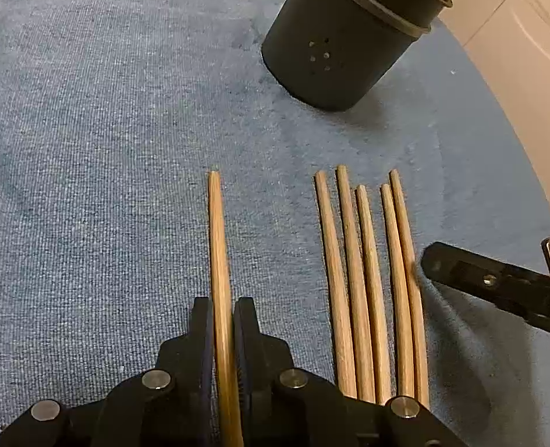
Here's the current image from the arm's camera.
What is the Euclidean distance between the single wooden chopstick at x=218, y=247 and the dark grey utensil holder at x=341, y=32?
(A) 126 mm
(B) 208 mm
(A)
What is the Euclidean distance between pixel x=185, y=174 and the blue cloth at x=21, y=149?
(A) 183 mm
(B) 72 mm
(C) 293 mm
(D) 115 mm
(B)
What is the Euclidean distance between pixel x=464, y=386 and pixel x=276, y=191?
(A) 229 mm
(B) 153 mm
(B)
What is the Euclidean distance between pixel x=365, y=311 and pixel x=238, y=57?
(A) 384 mm
(B) 159 mm
(C) 247 mm
(B)
